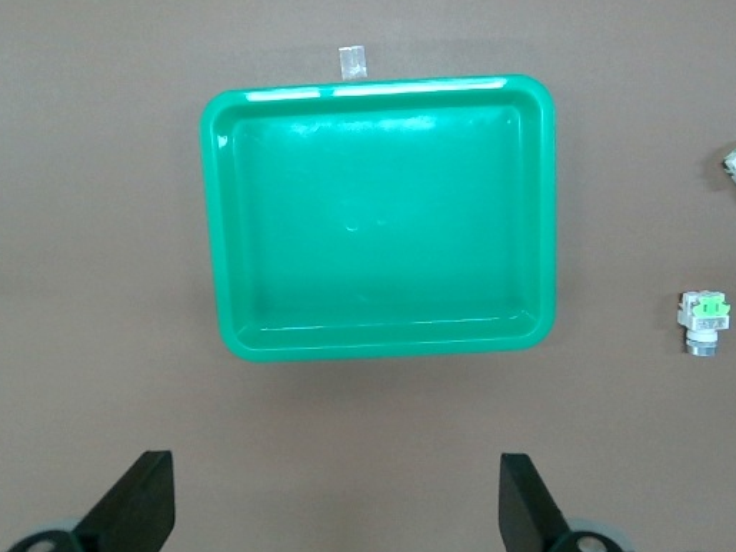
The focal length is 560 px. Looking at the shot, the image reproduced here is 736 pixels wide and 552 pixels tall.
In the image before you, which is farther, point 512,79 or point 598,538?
point 512,79

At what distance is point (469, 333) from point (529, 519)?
442mm

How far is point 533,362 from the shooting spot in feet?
1.918

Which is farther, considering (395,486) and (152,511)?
(395,486)

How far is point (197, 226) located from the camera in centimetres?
56.0

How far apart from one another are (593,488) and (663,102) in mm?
414

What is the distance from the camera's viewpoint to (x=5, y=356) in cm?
59.1

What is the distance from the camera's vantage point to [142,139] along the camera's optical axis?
1.783ft

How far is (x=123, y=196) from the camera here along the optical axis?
0.555m

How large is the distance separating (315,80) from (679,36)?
353mm

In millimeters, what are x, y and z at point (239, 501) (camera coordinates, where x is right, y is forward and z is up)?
(-142, 622, -249)

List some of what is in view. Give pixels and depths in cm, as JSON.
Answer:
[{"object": "green tray", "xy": [382, 93], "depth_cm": 50.8}, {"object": "grey buttons", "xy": [705, 318], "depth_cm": 54.6}]

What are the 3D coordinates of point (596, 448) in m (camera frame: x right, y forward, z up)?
(0.249, 0.604, -0.187)

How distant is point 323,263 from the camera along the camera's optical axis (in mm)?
565

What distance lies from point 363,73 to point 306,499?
45.7 centimetres

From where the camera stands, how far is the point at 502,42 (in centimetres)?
52.1

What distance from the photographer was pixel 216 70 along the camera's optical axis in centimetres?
52.9

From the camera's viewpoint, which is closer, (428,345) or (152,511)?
(152,511)
